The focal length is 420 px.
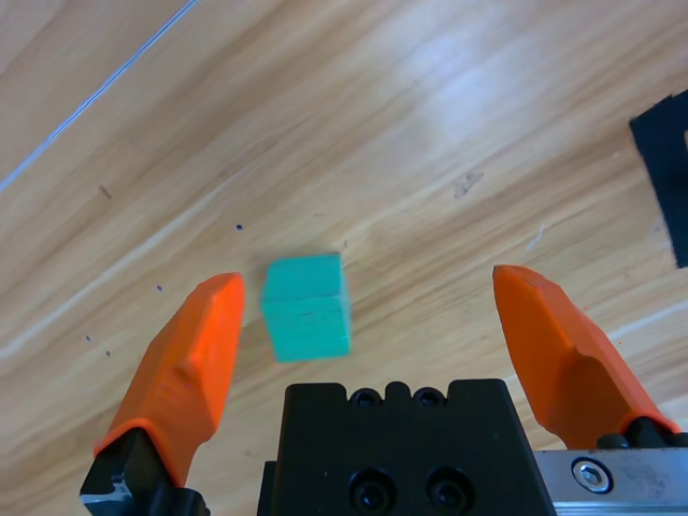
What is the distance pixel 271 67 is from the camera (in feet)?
0.612

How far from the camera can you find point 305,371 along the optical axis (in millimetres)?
289

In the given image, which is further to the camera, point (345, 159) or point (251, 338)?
point (251, 338)

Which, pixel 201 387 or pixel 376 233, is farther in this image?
pixel 376 233

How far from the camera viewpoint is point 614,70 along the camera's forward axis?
18.6 centimetres

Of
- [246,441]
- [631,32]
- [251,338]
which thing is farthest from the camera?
[246,441]

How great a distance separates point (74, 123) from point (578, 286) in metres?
0.285

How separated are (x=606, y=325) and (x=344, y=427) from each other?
0.847 feet

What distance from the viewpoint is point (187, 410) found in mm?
98

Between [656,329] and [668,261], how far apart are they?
5.3 cm

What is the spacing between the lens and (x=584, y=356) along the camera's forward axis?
90mm

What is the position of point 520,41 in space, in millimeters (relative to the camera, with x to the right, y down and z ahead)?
(76, -95, 180)

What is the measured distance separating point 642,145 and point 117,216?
0.270 meters

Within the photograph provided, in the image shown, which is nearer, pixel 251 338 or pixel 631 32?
pixel 631 32

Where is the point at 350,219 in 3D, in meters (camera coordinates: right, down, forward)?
(0.004, -0.022, 0.227)

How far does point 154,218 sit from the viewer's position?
8.94 inches

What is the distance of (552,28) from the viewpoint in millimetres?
177

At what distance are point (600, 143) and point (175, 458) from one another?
0.725 ft

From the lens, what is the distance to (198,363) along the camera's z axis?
9.9cm

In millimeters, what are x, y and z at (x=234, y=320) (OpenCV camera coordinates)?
(-33, 18, 130)

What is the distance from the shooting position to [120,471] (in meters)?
0.073

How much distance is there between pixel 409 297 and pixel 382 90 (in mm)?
119

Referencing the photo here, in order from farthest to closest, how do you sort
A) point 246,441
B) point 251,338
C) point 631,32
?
1. point 246,441
2. point 251,338
3. point 631,32
